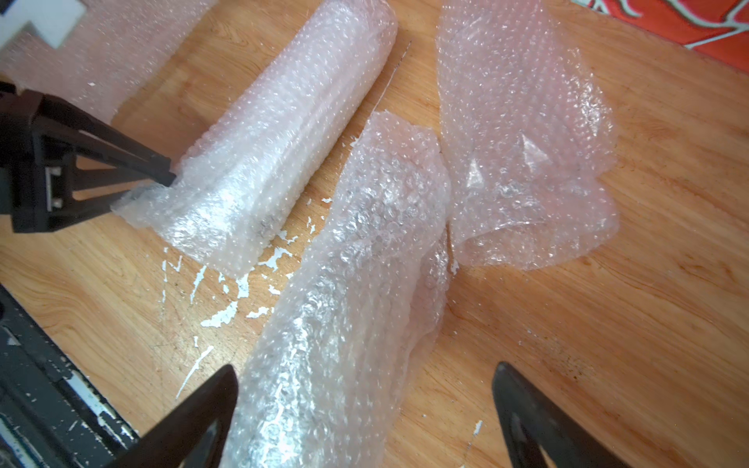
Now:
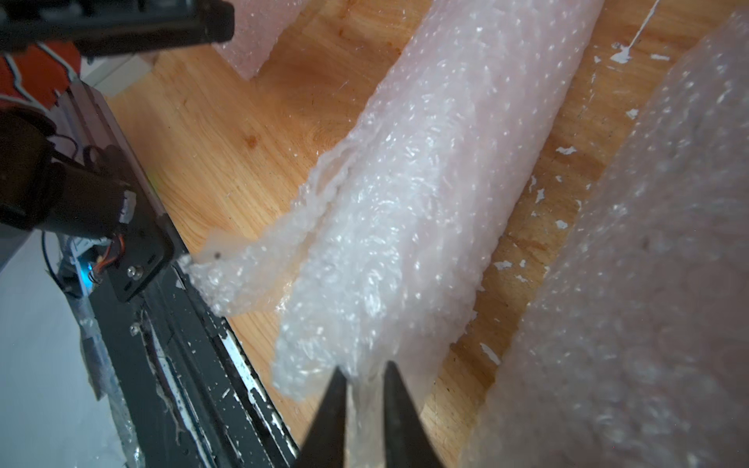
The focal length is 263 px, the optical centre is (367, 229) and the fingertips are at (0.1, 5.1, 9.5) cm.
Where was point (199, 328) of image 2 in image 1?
[40, 377]
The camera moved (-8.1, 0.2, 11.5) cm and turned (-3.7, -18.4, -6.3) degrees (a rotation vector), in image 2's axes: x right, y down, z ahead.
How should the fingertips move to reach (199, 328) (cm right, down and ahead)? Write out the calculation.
Same point in image 1: (40, 377)
Lens distortion: small, but non-square pixels can throw off triangulation
Depth by eye: about 23.3 cm
Right of the camera: about -14.9 cm
Down from the camera: about 8.3 cm
From the fingertips = (right, down, depth) - fingertips = (-14.9, 8.3, 23.3) - (0.1, 5.1, 9.5) = (-15.0, 3.2, 13.8) cm
Between the fingers? no
